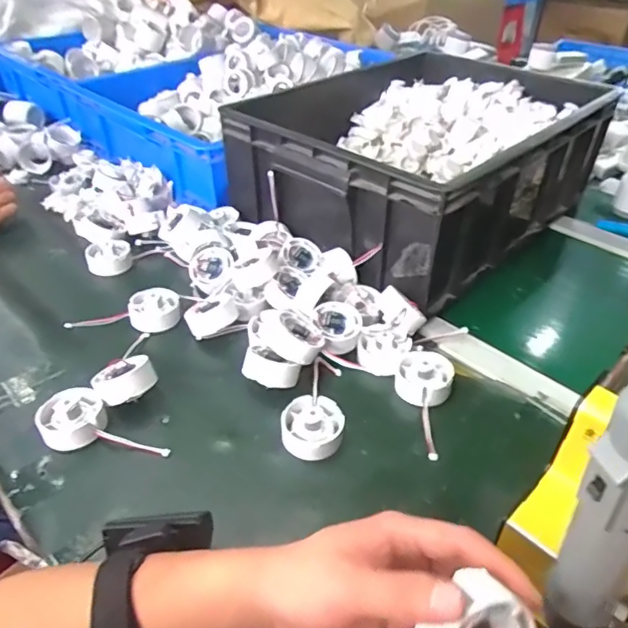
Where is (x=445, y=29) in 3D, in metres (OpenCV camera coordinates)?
(0.359, -0.777, 1.439)

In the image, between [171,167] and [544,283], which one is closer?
[544,283]

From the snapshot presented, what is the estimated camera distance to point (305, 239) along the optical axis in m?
0.662

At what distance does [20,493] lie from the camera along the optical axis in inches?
16.72

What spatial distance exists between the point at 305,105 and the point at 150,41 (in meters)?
0.584

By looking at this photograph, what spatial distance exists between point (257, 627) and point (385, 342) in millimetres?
307

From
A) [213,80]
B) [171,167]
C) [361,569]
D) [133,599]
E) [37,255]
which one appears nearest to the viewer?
[361,569]

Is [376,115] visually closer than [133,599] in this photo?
No

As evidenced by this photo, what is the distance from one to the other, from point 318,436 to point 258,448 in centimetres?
5.5

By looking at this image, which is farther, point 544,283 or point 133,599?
point 544,283

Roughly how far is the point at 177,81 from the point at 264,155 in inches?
19.44

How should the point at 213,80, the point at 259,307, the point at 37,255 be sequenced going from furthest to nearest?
1. the point at 213,80
2. the point at 37,255
3. the point at 259,307

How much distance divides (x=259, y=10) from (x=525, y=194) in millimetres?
935

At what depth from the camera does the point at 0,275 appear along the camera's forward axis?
66.7cm

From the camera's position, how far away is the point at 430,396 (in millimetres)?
500

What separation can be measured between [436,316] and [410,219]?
12.6cm

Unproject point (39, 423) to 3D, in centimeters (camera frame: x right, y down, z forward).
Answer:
(-24.3, 9.7, 46.6)

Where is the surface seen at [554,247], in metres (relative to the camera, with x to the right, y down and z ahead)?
(0.334, -0.092, 0.732)

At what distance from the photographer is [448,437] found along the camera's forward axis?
0.470 meters

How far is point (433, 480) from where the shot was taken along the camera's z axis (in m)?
0.439

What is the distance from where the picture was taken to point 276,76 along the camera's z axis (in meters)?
0.978

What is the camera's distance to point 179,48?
1097mm

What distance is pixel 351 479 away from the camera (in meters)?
0.446
